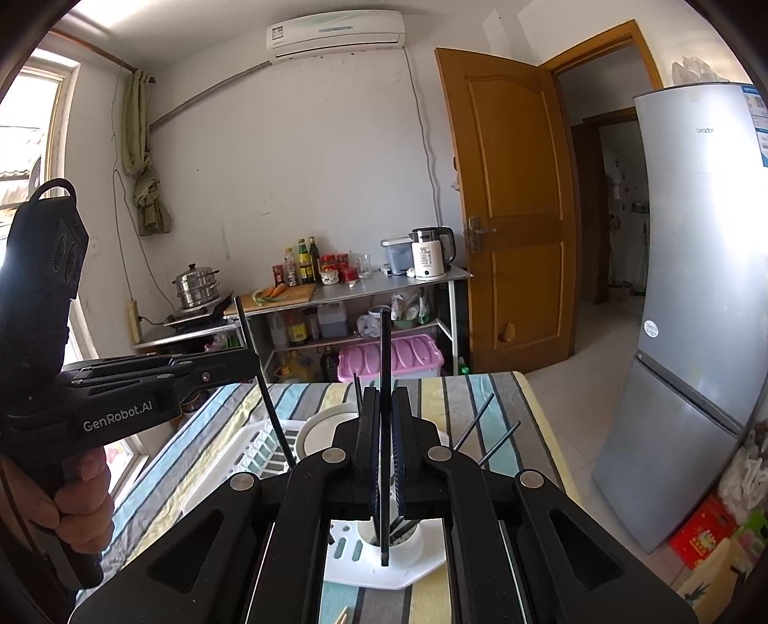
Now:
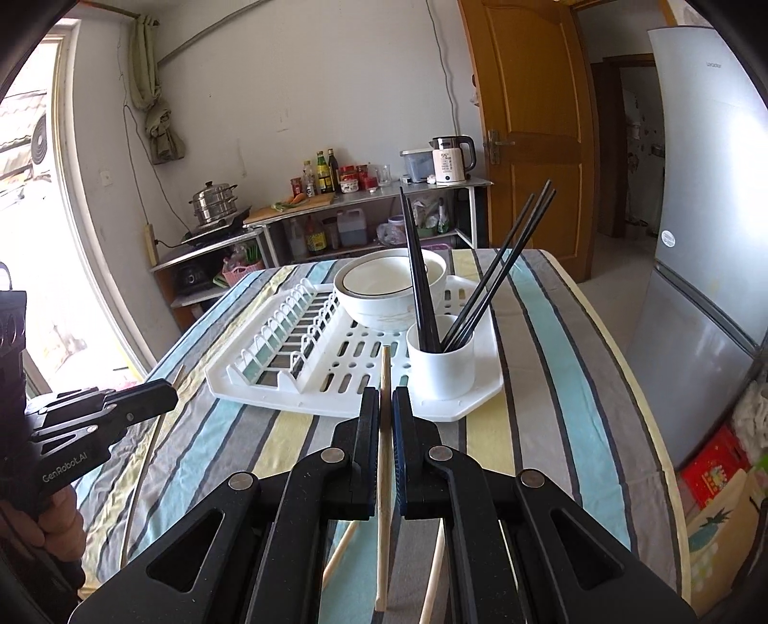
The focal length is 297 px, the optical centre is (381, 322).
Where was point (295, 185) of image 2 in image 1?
[277, 272]
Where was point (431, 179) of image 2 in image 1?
[410, 272]
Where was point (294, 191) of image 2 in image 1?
[275, 280]
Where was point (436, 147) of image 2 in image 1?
[415, 239]
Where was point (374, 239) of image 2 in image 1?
[354, 331]
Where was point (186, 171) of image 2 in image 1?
[171, 247]
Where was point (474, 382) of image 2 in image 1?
[422, 553]
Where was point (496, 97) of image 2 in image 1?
[477, 181]
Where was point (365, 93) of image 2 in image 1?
[347, 178]
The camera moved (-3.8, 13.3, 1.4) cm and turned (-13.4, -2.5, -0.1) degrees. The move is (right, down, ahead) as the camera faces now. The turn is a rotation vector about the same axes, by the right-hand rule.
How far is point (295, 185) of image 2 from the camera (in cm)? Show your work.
Match in image 1: (277, 272)
Lens distortion: too large to triangulate
Estimated depth ≈ 154.2 cm
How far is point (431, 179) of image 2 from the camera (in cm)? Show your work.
Match in image 1: (410, 272)
Lens distortion: too large to triangulate
Estimated depth ≈ 132.0 cm
